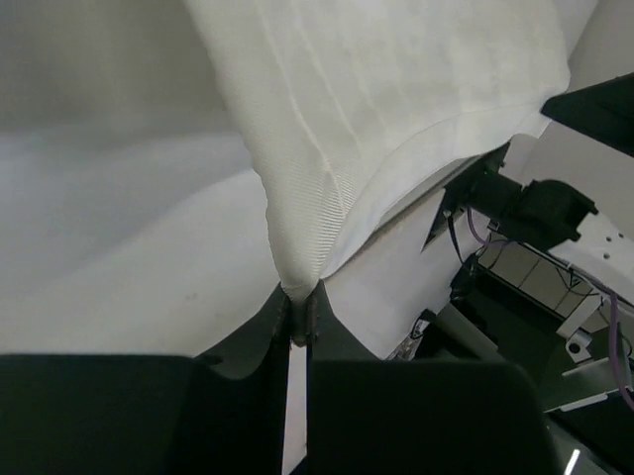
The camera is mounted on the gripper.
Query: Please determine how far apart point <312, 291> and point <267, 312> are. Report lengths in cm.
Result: 2.6 centimeters or so.
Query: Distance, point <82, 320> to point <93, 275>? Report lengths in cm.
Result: It's about 2.8 centimeters.
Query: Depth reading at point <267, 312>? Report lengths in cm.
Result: Maybe 10.8 centimeters.
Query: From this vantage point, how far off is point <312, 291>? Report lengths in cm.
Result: Approximately 13.0 centimeters.
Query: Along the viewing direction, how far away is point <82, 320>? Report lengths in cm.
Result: It's roughly 19.9 centimeters from the lens.
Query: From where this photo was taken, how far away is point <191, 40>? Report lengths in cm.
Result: 16.2 centimeters or so.
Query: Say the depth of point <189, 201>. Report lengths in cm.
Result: Depth: 20.9 centimeters.
